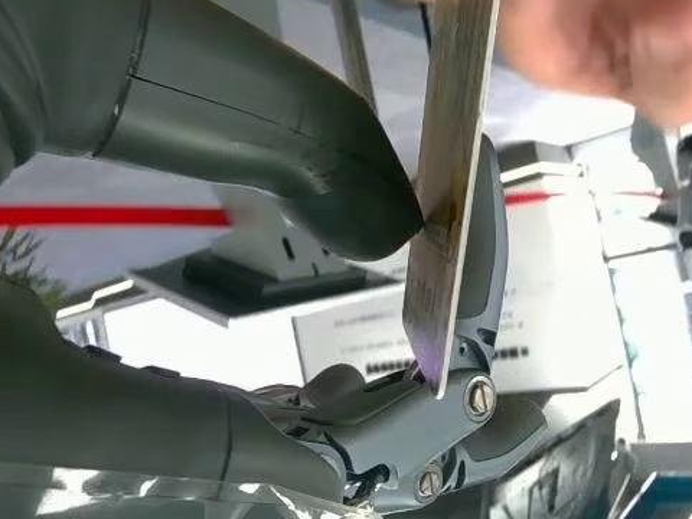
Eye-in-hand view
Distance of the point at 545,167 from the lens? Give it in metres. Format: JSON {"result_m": 4.89}
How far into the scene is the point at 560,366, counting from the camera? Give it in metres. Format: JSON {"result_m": 4.52}
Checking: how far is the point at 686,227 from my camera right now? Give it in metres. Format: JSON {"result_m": 1.79}
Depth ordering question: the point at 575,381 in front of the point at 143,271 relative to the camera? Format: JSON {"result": false}
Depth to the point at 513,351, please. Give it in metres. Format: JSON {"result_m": 4.77}
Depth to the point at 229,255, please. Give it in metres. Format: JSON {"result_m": 1.31}
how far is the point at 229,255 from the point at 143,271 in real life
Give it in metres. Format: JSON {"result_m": 0.17}
